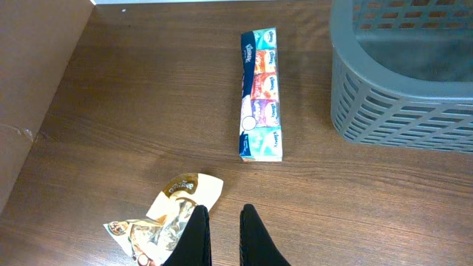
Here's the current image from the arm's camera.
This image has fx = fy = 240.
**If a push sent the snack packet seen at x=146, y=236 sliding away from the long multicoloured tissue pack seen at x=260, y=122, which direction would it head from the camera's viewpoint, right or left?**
left

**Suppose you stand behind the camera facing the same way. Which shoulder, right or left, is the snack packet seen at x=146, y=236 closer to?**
left

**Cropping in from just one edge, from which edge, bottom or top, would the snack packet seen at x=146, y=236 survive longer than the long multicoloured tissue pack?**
top

